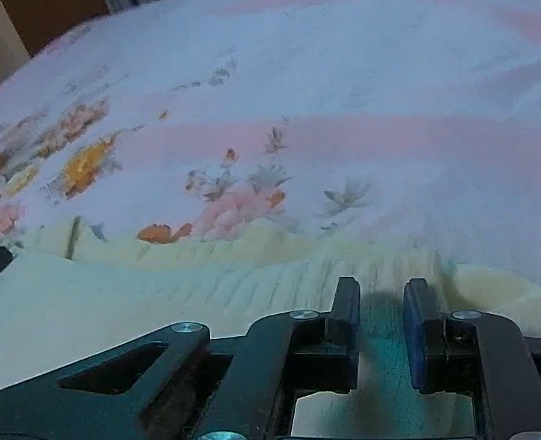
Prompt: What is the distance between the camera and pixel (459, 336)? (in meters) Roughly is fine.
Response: 0.09

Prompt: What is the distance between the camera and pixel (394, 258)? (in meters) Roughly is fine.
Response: 0.16

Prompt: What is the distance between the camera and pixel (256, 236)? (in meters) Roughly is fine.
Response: 0.22

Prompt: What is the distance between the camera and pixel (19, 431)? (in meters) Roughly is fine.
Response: 0.06

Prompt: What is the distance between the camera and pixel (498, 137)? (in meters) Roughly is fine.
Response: 0.20

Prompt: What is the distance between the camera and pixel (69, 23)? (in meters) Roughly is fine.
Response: 2.12

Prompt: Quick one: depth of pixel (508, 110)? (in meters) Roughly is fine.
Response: 0.21

